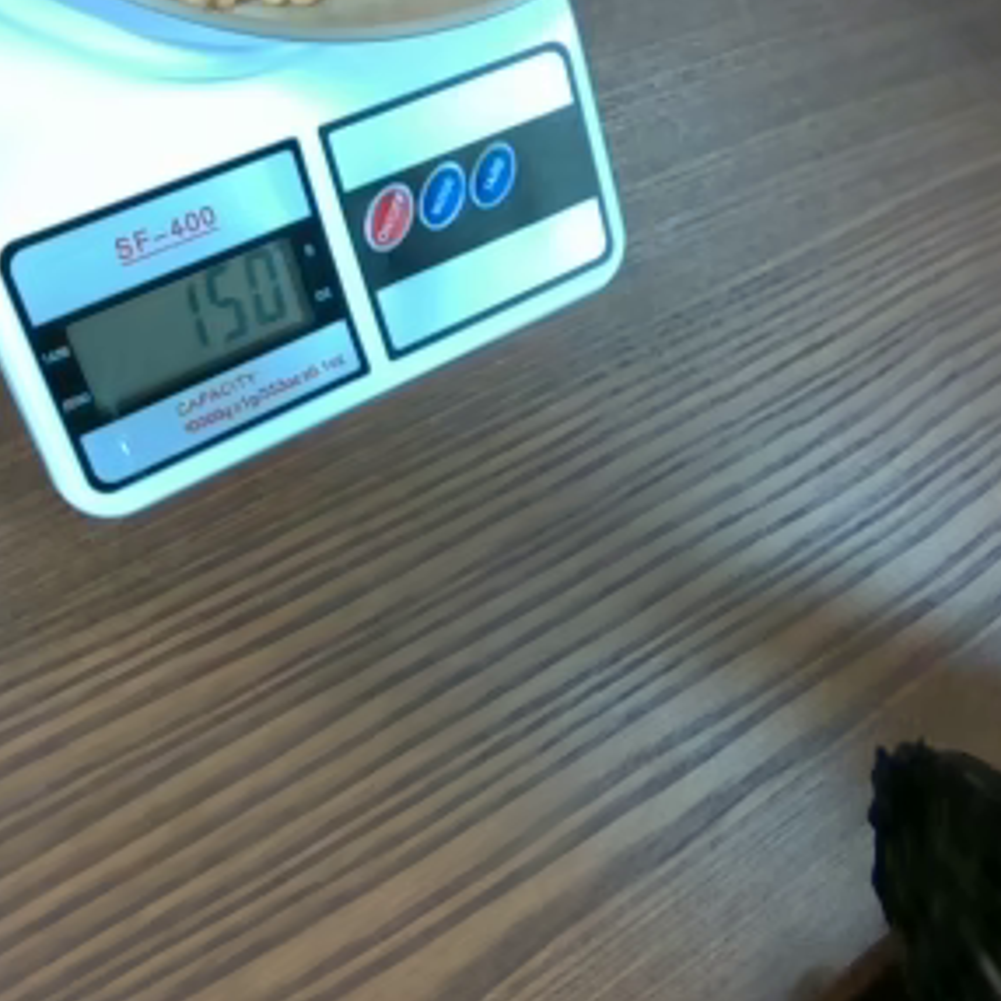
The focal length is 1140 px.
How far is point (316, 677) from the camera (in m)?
0.277
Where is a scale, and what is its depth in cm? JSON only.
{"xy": [260, 218], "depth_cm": 24.3}
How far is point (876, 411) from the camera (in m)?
0.350
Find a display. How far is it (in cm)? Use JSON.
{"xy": [169, 337], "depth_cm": 23.9}
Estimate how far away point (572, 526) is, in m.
0.305
